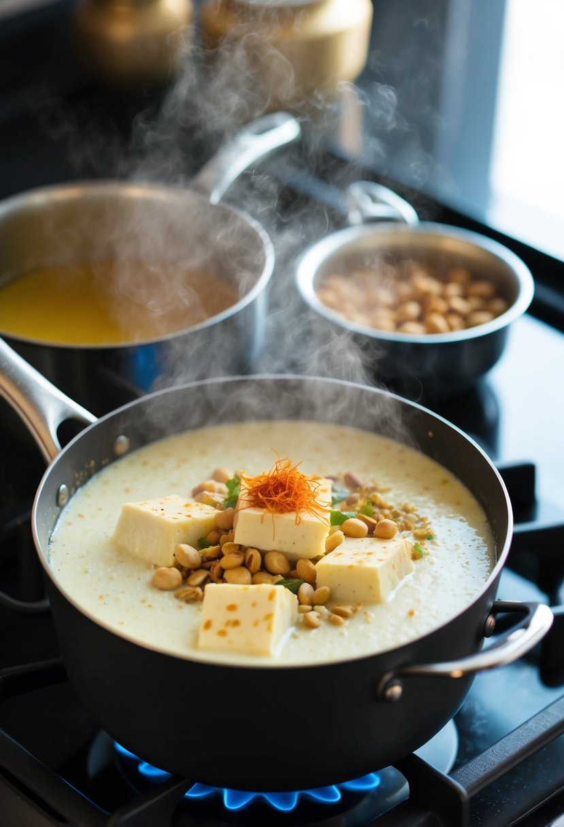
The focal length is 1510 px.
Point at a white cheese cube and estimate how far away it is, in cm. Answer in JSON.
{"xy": [161, 528], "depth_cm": 77.2}
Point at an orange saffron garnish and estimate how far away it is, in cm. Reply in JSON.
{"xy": [281, 490], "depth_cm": 77.8}
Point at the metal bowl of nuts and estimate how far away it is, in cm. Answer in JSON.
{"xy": [417, 302], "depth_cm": 107.7}
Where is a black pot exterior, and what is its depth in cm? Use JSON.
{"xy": [272, 697], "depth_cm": 65.7}
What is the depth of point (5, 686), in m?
0.774
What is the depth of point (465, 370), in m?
0.987
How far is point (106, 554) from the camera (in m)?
0.795
